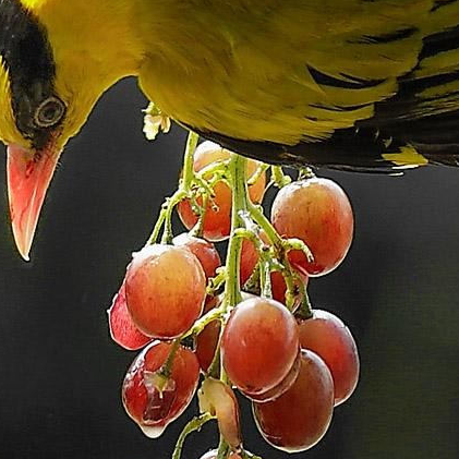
(1) How far does the grape cluster near [221, 362] lie from the point of view of this shot? Measure in inches. Answer in a sentence.
Solution: The image puts the grape cluster near [221, 362] at a depth of 19.6 inches.
(2) What is the true 3D distance from the red grape near [299, 408] to the grape cluster near [221, 362]? Measure in inches. Answer in a sentence.
Solution: The estimated distance from the grape cluster near [221, 362] to the red grape near [299, 408] is 1.0 inches.
(3) How far into the scene is the point at [236, 107], counting from the camera? Measure in inches. Answer in a sentence.
Solution: From where the picture was taken, the point at [236, 107] is about 19.6 inches away.
(4) Give me the depth of the red grape near [299, 408]. Measure in inches. Answer in a sentence.
Solution: From the lens, the red grape near [299, 408] is about 20.1 inches away.
(5) From the camera, how far is the point at [25, 44]? Measure in inches. Answer in a sentence.
Solution: The depth of the point at [25, 44] is 19.4 inches.
